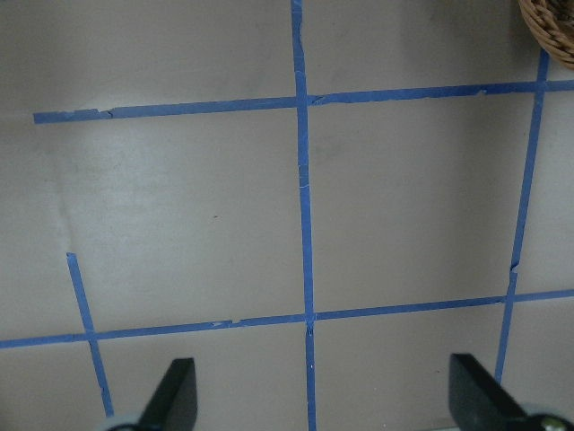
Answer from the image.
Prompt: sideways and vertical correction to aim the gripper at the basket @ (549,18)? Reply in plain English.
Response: The end effector points straight at the basket after shifting 18.9 cm right and 19.1 cm up.

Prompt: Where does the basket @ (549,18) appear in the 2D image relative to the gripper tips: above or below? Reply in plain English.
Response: The basket @ (549,18) appears above the gripper tips in the 2D image.

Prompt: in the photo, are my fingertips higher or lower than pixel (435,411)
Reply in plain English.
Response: In the photo, the fingertips appear higher than pixel (435,411).

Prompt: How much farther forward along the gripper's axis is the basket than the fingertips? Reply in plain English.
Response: The basket lies ahead of the gripper tips, along the gripper axis, by 18.3 cm.

